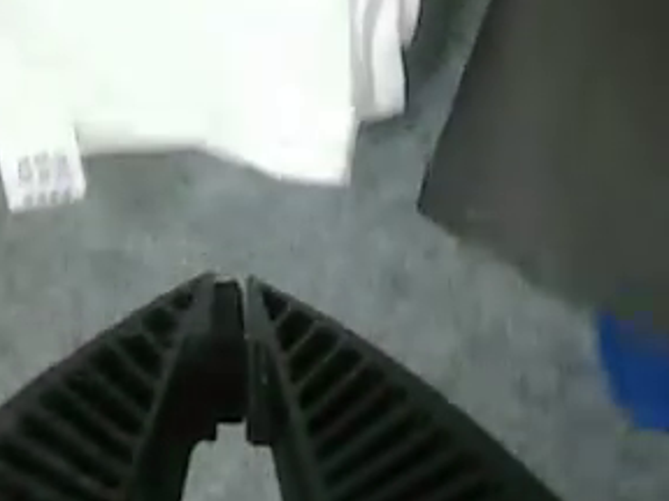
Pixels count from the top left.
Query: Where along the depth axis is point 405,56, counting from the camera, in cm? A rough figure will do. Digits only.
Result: 20
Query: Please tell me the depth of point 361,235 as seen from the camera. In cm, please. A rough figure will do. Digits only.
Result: 22
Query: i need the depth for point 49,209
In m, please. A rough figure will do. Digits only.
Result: 0.22
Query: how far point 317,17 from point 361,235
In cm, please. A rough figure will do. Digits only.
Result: 5
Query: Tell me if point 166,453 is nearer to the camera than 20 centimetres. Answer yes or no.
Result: yes
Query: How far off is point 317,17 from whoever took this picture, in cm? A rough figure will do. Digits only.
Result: 20
